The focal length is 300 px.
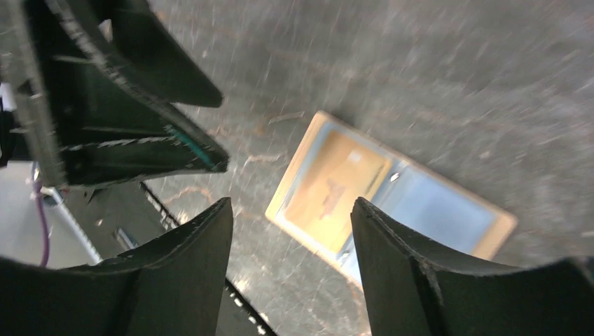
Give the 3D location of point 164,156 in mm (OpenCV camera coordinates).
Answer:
(-69, -7, 160)

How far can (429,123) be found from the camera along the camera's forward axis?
22.0 centimetres

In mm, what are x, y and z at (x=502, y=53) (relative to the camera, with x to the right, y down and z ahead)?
(139, -77, 201)

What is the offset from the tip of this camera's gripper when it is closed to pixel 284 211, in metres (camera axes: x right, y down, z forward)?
(-0.008, 0.020, 0.113)

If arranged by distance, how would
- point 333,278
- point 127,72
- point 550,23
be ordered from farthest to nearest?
point 333,278 → point 550,23 → point 127,72

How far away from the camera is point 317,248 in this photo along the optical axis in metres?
0.252

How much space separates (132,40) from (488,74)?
243mm

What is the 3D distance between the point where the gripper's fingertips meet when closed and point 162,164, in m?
0.074

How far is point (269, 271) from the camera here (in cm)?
27.6

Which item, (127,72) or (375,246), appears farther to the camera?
(127,72)

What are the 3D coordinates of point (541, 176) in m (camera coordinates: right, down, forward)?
(0.157, 0.004, 0.191)

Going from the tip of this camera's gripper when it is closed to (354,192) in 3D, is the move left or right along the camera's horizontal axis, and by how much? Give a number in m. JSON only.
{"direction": "right", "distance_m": 0.047}

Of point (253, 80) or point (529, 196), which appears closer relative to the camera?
point (529, 196)

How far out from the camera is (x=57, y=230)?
416 millimetres

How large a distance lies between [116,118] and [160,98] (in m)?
0.023

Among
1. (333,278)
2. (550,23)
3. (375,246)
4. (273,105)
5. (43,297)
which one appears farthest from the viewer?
(273,105)

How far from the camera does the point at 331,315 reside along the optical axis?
250 millimetres

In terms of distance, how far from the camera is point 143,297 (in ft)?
0.201

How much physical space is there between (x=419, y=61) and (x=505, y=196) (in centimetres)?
11.1

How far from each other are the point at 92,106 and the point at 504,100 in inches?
9.47

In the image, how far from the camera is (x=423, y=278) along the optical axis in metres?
0.067

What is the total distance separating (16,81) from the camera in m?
0.115

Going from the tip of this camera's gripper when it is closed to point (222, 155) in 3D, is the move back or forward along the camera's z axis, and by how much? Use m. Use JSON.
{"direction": "forward", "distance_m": 0.021}

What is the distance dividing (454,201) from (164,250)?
7.48 inches

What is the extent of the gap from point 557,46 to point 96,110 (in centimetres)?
26.5

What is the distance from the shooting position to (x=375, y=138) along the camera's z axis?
0.237m

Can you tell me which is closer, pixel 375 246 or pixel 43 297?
pixel 43 297
